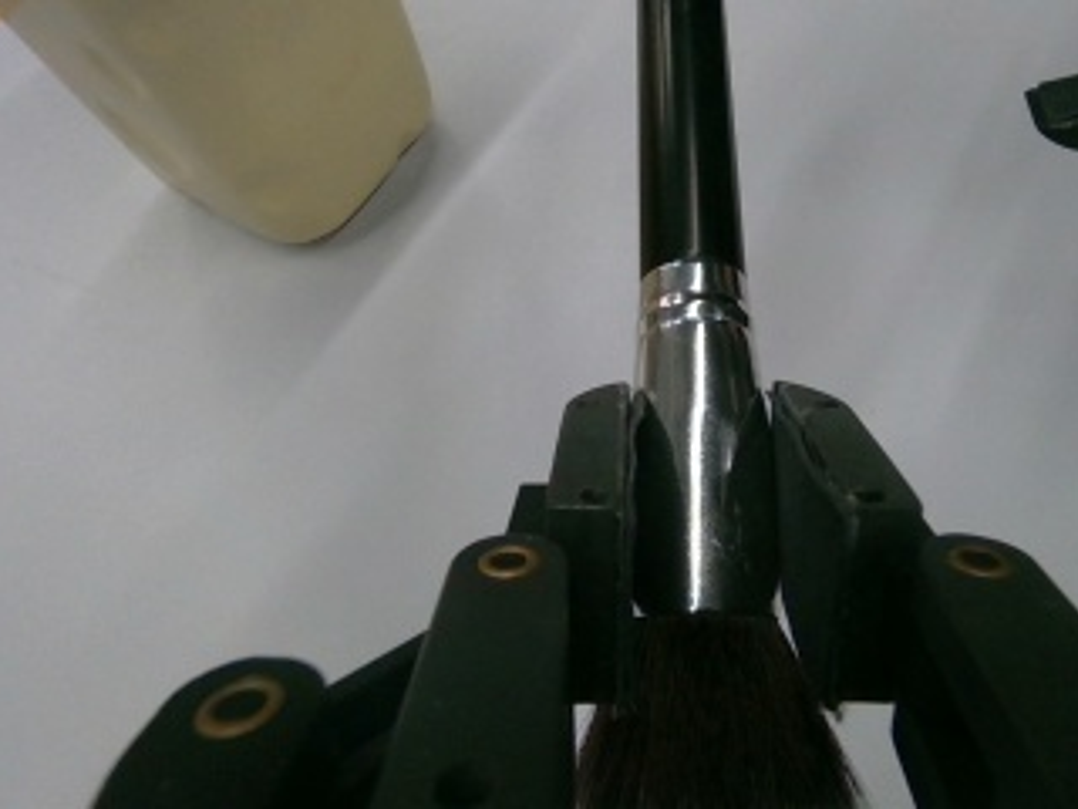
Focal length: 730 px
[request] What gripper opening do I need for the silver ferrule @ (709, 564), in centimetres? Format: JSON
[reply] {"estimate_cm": 1.5}
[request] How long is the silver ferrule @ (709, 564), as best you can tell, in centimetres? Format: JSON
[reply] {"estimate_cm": 4.1}
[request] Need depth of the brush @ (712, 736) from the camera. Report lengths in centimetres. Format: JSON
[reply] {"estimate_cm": 7.0}
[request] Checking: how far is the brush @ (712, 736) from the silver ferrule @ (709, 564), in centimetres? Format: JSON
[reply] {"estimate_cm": 1.8}
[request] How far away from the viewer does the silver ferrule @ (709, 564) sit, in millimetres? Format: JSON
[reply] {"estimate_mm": 81}
